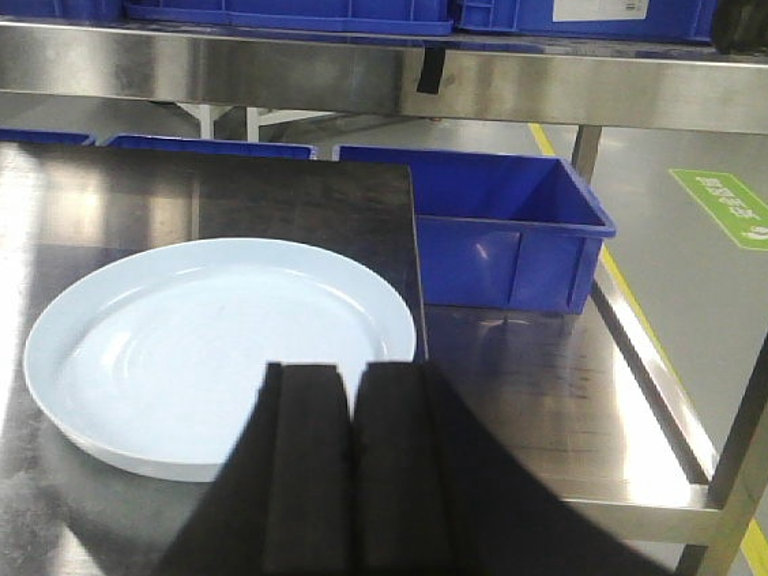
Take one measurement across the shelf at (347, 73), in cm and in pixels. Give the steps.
True span ≈ 5.7 cm
Edge pixels: (345, 110), (349, 44)
Span in pixels = √((349 − 345)² + (110 − 44)²) = 66 px
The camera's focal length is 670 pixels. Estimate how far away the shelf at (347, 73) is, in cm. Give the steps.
Distance = focal length × true span / span in pixels = 670 × 5.7 / 66 = 57.9 cm
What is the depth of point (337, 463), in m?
0.09
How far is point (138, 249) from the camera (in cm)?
44.9
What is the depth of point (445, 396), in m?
0.10
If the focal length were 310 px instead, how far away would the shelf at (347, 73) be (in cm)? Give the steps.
Distance = focal length × true span / span in pixels = 310 × 5.7 / 66 = 26.8 cm
